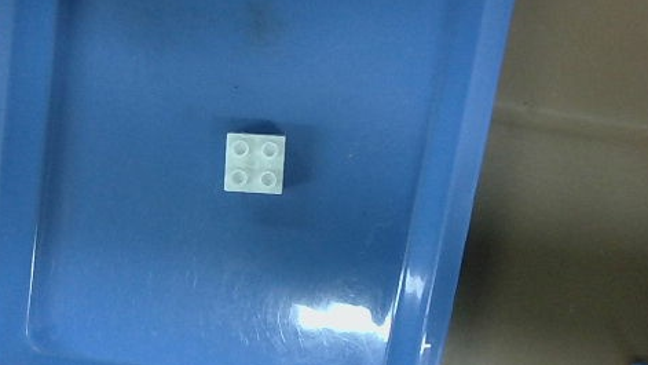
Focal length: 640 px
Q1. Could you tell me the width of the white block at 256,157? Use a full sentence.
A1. The width of the white block at 256,157 is 3.1 cm.

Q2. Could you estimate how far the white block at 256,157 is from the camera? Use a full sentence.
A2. Measured from the camera, the white block at 256,157 is 34.7 cm away.

